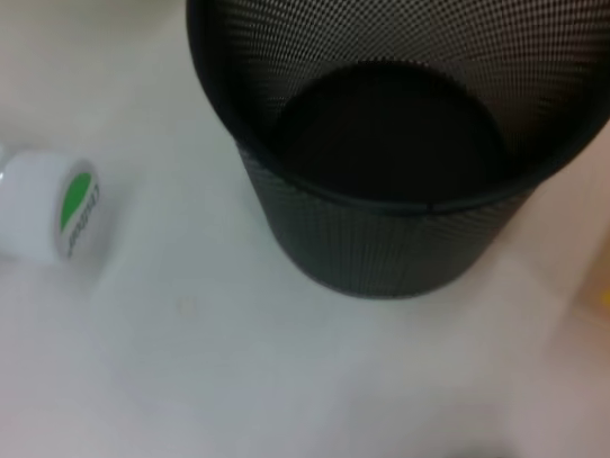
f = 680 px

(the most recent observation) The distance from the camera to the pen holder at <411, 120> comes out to 22.5 cm.
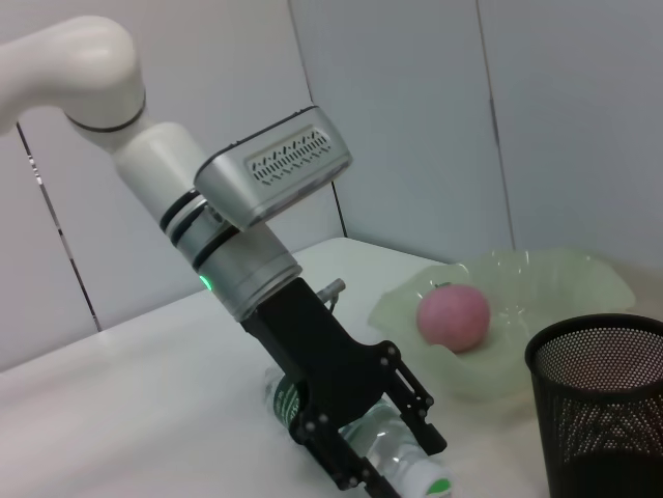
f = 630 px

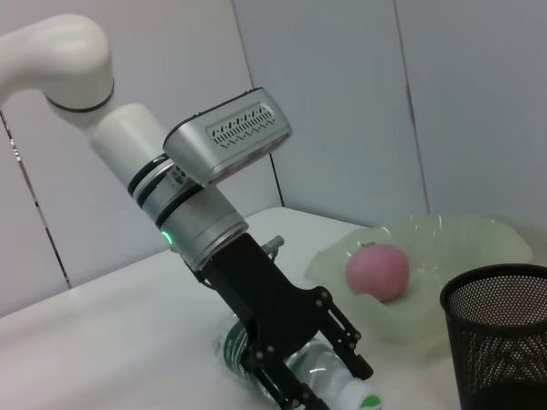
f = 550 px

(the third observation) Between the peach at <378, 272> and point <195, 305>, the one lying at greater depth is point <195, 305>.
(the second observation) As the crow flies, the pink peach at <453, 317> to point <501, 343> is 5.8 cm.
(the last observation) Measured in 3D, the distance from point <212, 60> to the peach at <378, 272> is 54.3 cm.
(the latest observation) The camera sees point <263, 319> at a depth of 37.6 cm.
